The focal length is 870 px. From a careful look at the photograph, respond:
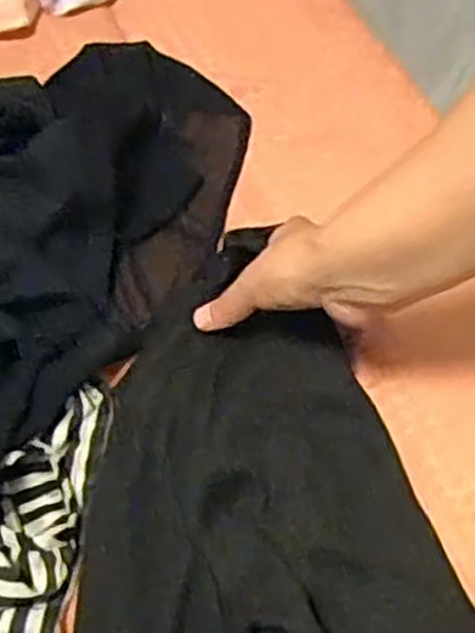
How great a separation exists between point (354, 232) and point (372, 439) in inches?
5.53

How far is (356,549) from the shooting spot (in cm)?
48.8

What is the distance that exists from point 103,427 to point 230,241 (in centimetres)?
15.4

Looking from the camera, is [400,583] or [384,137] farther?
[384,137]

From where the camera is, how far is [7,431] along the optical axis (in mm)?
550

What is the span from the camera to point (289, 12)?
2.557 feet

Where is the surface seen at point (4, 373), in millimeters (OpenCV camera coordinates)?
(-150, 37, 565)

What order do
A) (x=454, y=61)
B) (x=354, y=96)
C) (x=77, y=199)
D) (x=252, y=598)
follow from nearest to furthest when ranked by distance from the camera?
(x=252, y=598) → (x=77, y=199) → (x=354, y=96) → (x=454, y=61)

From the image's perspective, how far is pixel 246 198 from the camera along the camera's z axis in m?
0.658

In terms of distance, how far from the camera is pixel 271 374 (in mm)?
548

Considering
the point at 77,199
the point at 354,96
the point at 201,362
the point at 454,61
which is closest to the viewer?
the point at 201,362

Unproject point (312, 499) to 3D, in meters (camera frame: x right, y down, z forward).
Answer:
(0.044, 0.105, 0.502)

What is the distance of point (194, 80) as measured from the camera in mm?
719

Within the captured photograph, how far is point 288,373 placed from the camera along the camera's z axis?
0.547 meters

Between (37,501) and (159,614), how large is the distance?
12.3 centimetres

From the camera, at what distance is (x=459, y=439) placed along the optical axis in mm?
550

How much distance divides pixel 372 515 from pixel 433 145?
0.706 feet

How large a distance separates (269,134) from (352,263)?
0.901ft

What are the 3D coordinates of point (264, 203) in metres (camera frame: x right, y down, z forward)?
(0.020, -0.086, 0.653)

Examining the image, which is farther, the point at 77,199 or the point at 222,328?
the point at 77,199

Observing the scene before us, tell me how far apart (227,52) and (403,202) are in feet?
1.232

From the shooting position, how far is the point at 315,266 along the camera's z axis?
471 millimetres

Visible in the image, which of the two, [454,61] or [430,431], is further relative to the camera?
[454,61]
